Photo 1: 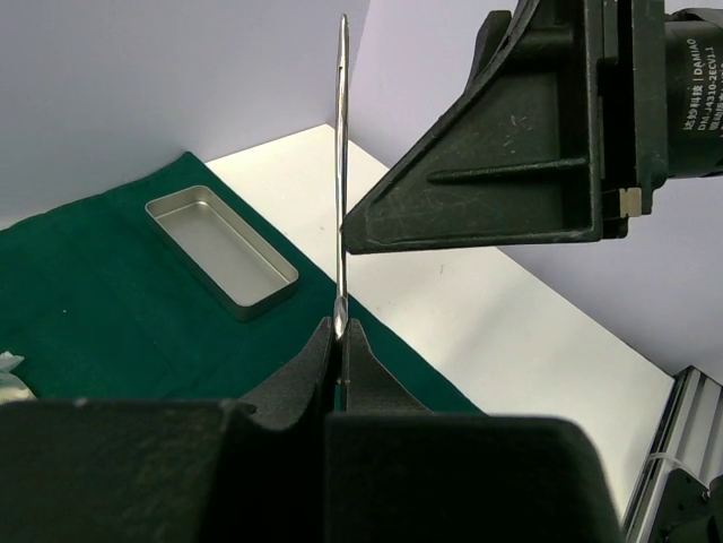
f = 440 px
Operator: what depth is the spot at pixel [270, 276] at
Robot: It's about 21.6in away.
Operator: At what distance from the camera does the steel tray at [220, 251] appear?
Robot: It's roughly 21.8in from the lens.
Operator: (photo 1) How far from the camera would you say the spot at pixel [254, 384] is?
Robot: 17.8in from the camera.
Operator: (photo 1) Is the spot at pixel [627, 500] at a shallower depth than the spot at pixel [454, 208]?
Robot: No
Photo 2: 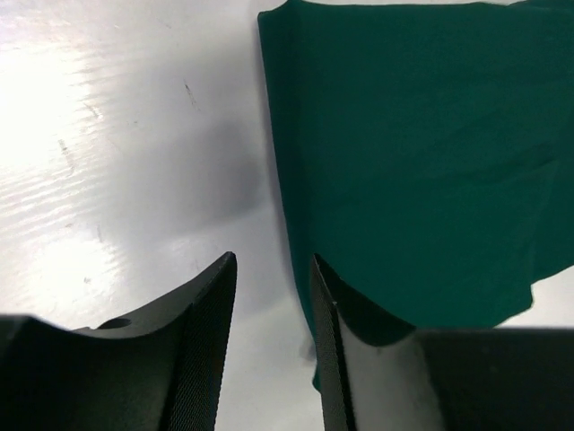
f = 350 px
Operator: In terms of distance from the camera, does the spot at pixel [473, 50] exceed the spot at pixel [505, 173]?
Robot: No
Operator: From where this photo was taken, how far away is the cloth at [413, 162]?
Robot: 8.9in, roughly.
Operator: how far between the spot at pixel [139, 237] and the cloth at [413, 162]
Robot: Close to 6.8in.
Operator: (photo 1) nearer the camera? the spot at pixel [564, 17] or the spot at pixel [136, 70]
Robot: The spot at pixel [564, 17] is nearer.
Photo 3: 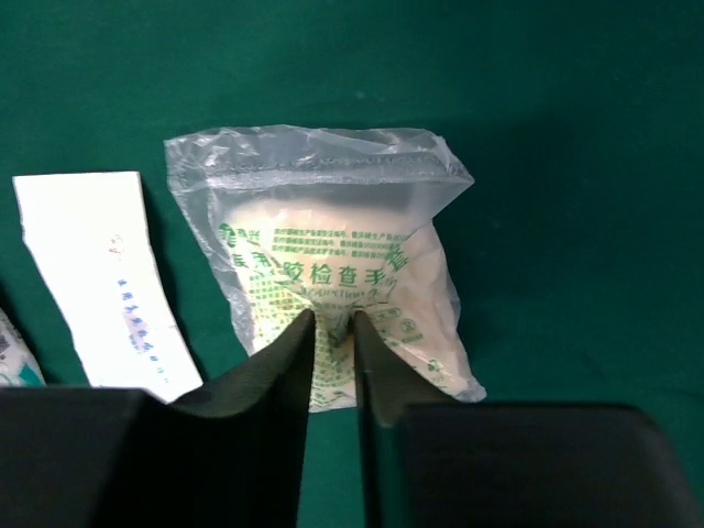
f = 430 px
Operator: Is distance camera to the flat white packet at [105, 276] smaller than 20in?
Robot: Yes
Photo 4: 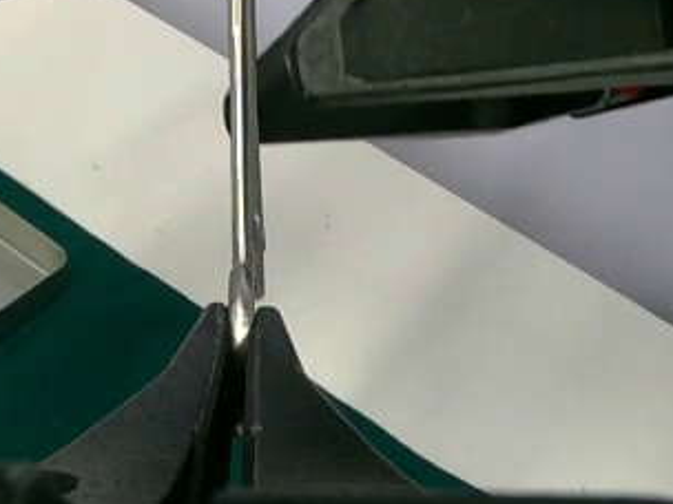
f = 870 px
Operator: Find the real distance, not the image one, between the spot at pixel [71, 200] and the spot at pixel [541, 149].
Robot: About 15.3in apart.
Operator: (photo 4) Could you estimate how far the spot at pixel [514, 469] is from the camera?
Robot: The spot at pixel [514, 469] sits about 22.2in away.
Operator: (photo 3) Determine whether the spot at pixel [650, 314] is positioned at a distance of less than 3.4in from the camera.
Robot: No
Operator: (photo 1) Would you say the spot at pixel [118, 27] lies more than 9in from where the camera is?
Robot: Yes
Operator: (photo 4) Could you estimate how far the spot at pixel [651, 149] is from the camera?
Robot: Approximately 27.5in.
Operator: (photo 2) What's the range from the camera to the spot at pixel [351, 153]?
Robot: Roughly 8.3in.
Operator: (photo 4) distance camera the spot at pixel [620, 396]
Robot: Somewhere near 25.4in.
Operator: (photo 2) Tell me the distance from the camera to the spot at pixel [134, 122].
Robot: Looks like 6.8in.
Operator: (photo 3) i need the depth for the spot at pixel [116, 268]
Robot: Around 6.3in.
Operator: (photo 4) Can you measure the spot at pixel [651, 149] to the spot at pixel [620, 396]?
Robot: They're about 7.8in apart.
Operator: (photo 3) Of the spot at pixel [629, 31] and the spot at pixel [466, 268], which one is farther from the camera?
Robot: The spot at pixel [466, 268] lies farther out.
